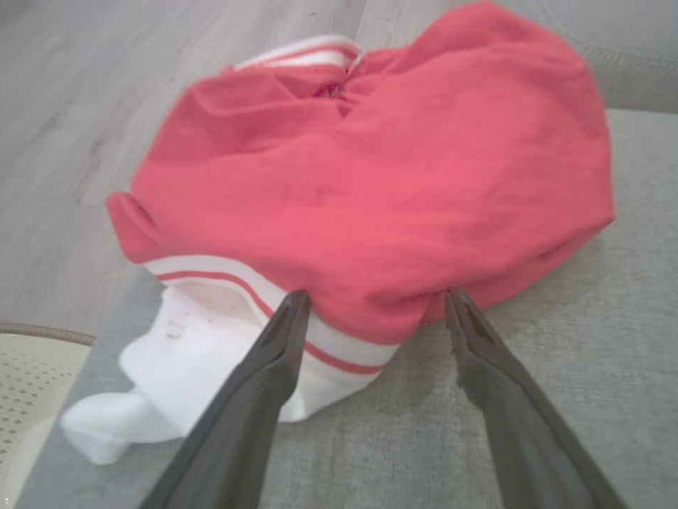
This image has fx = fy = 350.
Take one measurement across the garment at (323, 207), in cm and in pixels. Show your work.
True size ≈ 18.9 cm
Edges: (177, 298), (575, 54)
Apparent size = √((575 − 177)² + (298 − 54)²) = 467 px
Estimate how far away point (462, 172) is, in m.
0.12
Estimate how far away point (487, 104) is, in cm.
12.8
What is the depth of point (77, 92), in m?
0.83
